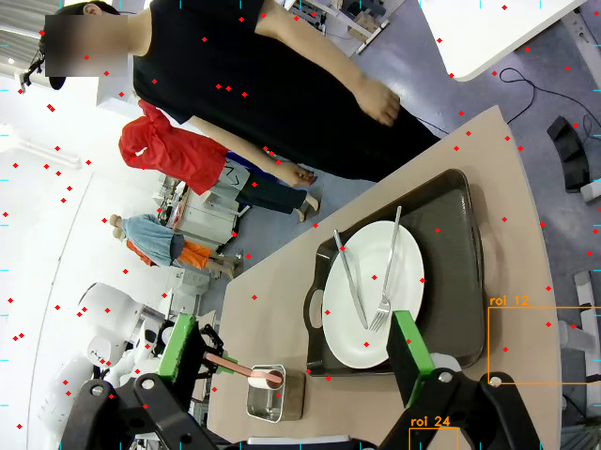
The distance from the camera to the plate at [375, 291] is 56 cm.
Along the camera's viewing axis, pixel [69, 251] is 414 cm out.
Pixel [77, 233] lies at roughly 429 cm from the camera.
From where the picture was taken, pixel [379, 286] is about 56 cm away.
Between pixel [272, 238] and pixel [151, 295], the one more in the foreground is pixel [272, 238].
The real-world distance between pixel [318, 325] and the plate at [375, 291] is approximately 19 cm.
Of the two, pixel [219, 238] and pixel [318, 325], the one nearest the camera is pixel [318, 325].
